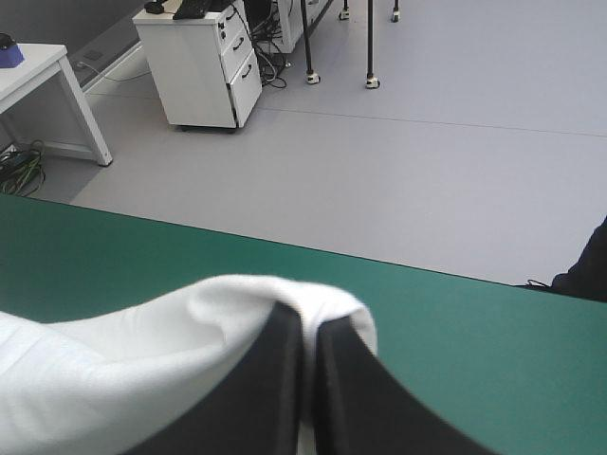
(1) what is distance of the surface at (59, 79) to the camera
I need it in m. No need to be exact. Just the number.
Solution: 1.9
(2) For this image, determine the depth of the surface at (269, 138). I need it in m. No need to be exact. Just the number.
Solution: 2.2
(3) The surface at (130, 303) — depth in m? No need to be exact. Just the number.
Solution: 0.7
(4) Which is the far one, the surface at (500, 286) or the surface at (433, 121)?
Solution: surface at (433, 121)
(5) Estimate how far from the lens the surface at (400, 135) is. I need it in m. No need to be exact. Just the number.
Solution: 2.1
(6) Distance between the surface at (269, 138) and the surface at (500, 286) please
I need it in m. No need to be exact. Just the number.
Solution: 1.6
